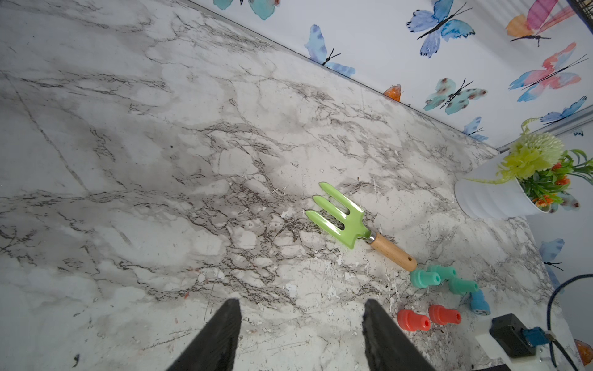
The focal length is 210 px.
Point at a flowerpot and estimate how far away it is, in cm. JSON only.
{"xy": [485, 200], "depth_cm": 42.9}
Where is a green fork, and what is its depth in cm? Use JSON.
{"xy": [355, 231], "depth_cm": 32.2}
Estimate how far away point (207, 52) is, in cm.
32.3
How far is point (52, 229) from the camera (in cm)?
18.9
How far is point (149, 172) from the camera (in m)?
0.236
